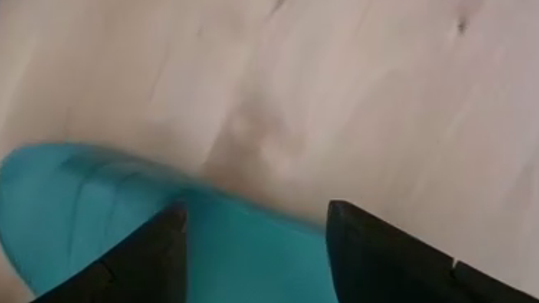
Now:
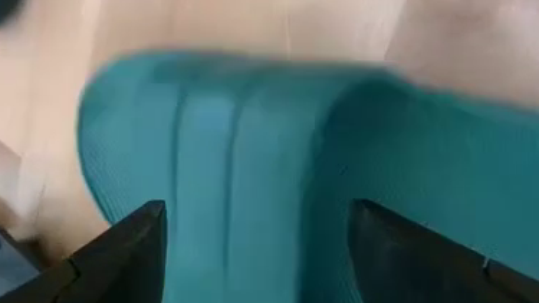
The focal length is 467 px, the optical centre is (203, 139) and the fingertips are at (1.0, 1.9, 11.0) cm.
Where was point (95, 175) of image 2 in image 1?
[5, 228]
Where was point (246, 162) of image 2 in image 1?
[118, 230]
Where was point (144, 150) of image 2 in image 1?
[51, 216]
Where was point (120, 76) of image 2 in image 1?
[37, 154]
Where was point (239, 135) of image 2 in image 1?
[115, 212]
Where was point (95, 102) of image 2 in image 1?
[12, 171]
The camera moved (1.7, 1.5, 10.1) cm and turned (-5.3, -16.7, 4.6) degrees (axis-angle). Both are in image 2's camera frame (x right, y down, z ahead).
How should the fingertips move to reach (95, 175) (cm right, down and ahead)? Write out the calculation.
Same point in image 1: (5, 228)
Lens distortion: small
With the camera's turn undone = (5, 228) rotated by (5.3, 16.7, -4.6) degrees = (158, 188)
Shift in x = 158 − 95 = 63 px
Pixels from centre = 158 − 203 = -45 px
Depth = (focal length × move right − pixels from centre × move ahead) ÷ shift = (467 × 1.7 − (-45) × 10.1) ÷ 63 = (793.9 − (-454.5)) ÷ 63 = 1248.4 ÷ 63 = 19.8 cm
Right of the camera = (x − centre x) × depth ÷ focal length = (95 − 203) × 19.8 ÷ 467 = -4.6 cm
Down from the camera = (y − centre y) × depth ÷ focal length = (175 − 139) × 19.8 ÷ 467 = 1.5 cm
From the fingertips = (right, down, depth) − fingertips = (-4.6, 1.5, 19.8) − (1.0, 1.9, 11.0) = (-5.6, -0.4, 8.8) cm
Between the fingers? no
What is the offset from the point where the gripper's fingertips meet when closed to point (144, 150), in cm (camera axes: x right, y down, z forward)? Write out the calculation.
Same point in image 1: (51, 216)
Lens distortion: small
With the camera's turn undone = (51, 216) rotated by (5.3, 16.7, -4.6) degrees = (197, 175)
Shift in x = 197 − 144 = 53 px
Pixels from centre = 197 − 203 = -6 px
Depth = (focal length × move right − pixels from centre × move ahead) ÷ shift = (467 × 1.7 − (-6) × 10.1) ÷ 53 = (793.9 − (-60.6)) ÷ 53 = 854.5 ÷ 53 = 16.1 cm
Right of the camera = (x − centre x) × depth ÷ focal length = (144 − 203) × 16.1 ÷ 467 = -2.0 cm
Down from the camera = (y − centre y) × depth ÷ focal length = (150 − 139) × 16.1 ÷ 467 = 0.4 cm
From the fingertips = (right, down, depth) − fingertips = (-2.0, 0.4, 16.1) − (1.0, 1.9, 11.0) = (-3.0, -1.5, 5.1) cm
Between the fingers? no
